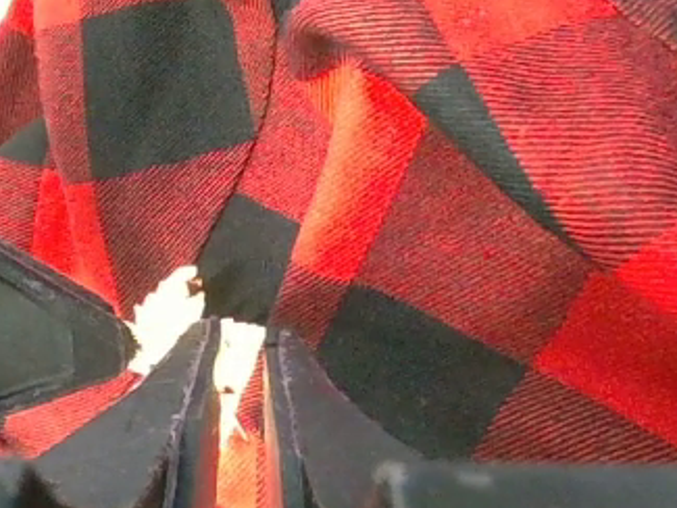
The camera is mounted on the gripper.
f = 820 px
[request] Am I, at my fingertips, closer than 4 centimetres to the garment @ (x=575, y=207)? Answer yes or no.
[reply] No
